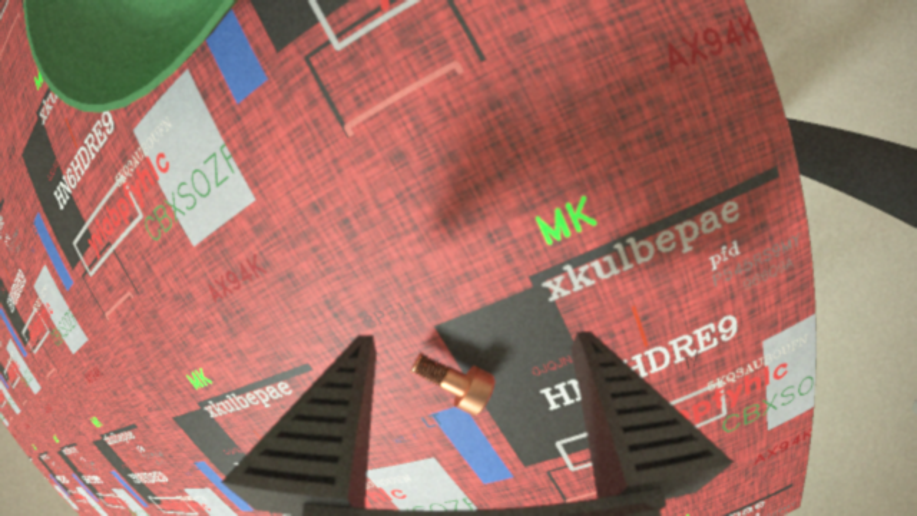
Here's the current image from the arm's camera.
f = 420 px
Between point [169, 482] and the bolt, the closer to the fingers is the bolt.
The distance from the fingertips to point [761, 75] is 141 mm.
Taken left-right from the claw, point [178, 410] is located 196 mm left.
